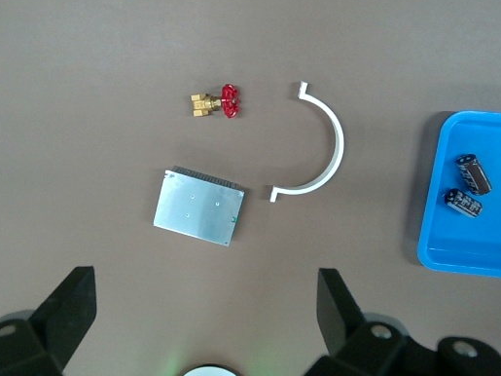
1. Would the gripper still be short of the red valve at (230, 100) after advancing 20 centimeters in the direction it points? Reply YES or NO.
YES.
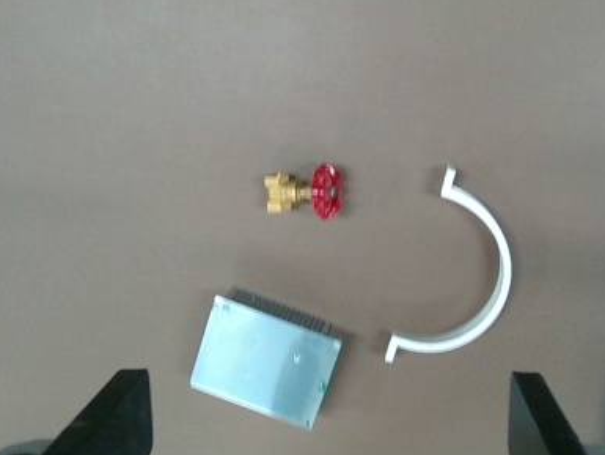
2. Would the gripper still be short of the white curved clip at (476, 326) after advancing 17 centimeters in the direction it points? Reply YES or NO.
YES.
